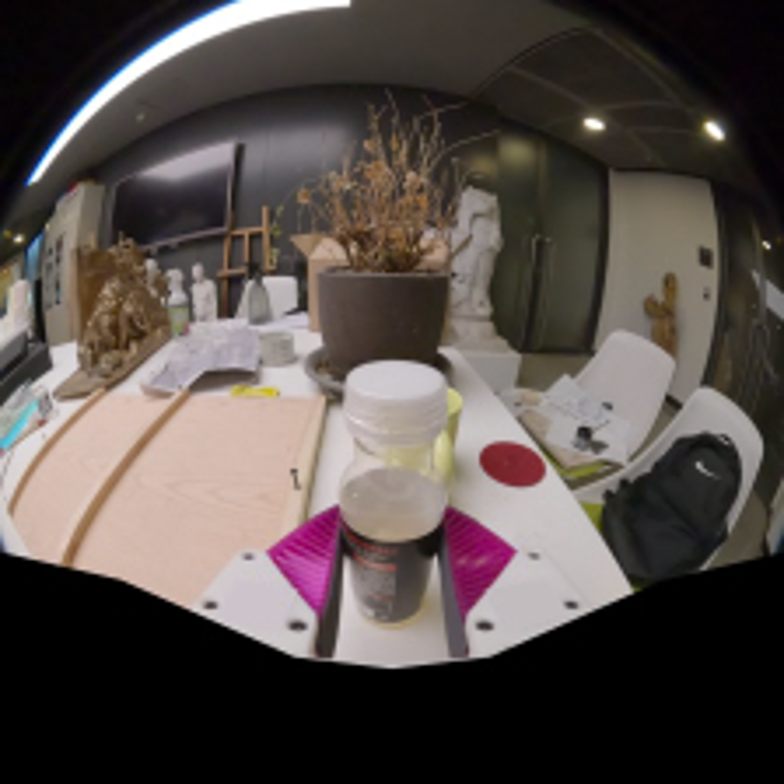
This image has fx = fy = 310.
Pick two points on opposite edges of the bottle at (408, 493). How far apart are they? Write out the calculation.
Actual size ~ 4.0 cm
Edge pixels: (341, 493), (446, 493)
Apparent size = 446 - 341 = 105 px
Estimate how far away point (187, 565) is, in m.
0.191
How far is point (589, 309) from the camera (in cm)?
308.9
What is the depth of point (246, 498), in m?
0.284
